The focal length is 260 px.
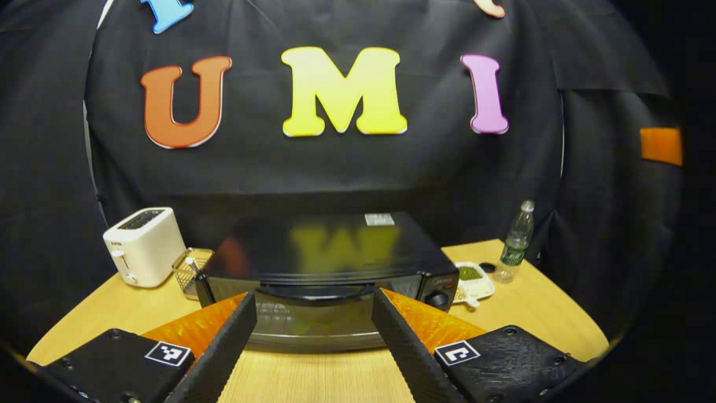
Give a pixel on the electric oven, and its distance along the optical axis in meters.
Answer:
(324, 276), 0.257 meters

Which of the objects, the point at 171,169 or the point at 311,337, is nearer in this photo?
the point at 311,337

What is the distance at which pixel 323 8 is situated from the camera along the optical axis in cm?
48.8

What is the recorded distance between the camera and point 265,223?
0.383m

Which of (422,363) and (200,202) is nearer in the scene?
(422,363)

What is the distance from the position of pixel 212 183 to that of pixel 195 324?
59.0 cm

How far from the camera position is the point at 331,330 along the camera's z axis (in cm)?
28.7

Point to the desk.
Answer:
(321, 394)

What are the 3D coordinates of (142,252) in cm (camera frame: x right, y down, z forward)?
(-42.3, 12.6, 35.7)

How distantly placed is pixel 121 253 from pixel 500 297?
0.781 m

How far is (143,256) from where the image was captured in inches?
14.11

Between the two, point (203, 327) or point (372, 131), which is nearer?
point (203, 327)

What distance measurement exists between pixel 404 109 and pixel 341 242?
472 mm

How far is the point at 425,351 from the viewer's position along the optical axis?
7.8 cm

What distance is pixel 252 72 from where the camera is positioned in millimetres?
519

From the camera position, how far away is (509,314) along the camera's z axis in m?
0.380

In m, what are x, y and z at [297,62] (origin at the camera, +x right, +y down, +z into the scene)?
(-0.139, -0.400, 0.533)

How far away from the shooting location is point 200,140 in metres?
0.543

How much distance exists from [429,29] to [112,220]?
1245 mm
